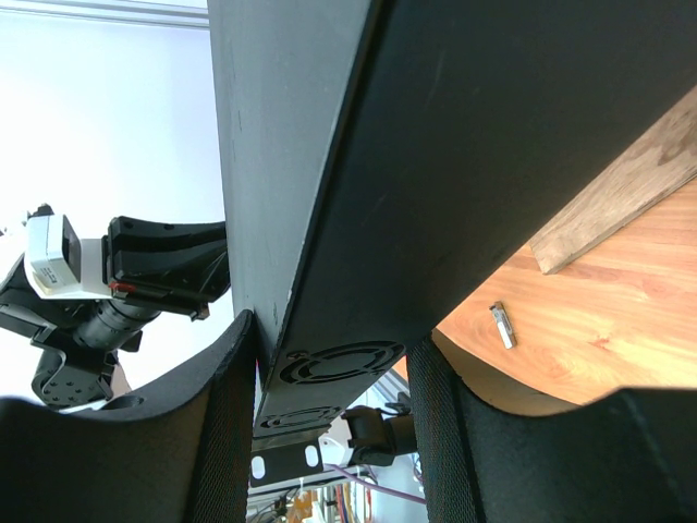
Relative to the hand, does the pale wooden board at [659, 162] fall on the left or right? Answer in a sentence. I'd say right.
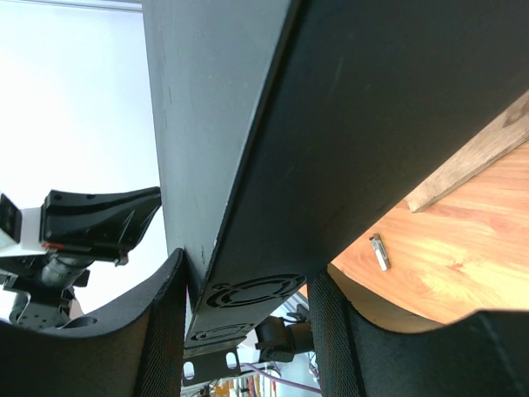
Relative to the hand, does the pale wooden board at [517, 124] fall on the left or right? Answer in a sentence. I'd say right.
